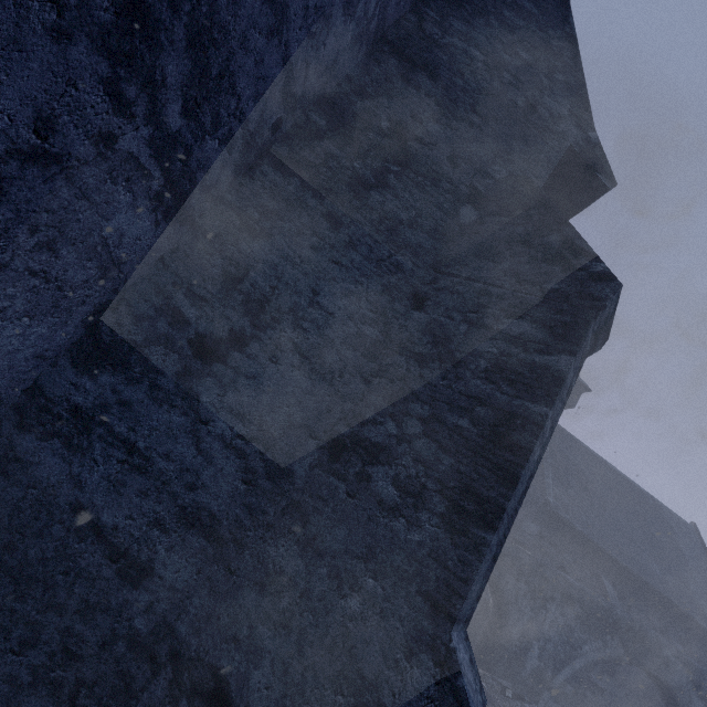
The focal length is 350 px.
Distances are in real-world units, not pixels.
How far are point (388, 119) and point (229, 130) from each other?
5.97 feet

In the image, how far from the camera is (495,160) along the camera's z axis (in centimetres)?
387

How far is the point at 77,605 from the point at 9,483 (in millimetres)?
971

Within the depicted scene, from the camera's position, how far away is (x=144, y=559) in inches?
99.1

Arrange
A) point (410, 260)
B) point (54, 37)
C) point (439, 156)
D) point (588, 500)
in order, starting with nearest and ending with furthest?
point (54, 37), point (410, 260), point (439, 156), point (588, 500)

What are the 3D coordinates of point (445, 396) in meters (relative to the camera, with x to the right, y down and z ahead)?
(0.70, 0.32, 2.69)

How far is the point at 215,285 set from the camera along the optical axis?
3.03 metres

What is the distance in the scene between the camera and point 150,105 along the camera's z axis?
2.01 m

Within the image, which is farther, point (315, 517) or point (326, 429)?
point (326, 429)

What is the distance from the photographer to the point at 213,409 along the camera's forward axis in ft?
9.23

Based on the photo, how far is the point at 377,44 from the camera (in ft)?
12.9

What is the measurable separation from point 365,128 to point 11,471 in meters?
4.20

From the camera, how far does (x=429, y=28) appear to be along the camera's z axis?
4129 millimetres

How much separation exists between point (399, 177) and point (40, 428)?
375 cm

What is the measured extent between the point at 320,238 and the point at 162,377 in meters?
1.82

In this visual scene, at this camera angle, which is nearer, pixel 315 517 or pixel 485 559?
pixel 485 559

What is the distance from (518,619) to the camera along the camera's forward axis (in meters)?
12.1

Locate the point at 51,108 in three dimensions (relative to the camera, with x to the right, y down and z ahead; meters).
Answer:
(-1.36, -1.10, 1.60)

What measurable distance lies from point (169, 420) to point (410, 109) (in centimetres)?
389

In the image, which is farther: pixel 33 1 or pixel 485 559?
pixel 485 559

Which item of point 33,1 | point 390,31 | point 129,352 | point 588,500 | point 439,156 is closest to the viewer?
point 33,1

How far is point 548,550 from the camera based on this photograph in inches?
662

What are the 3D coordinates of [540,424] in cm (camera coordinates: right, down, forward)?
(123, 47, 232)
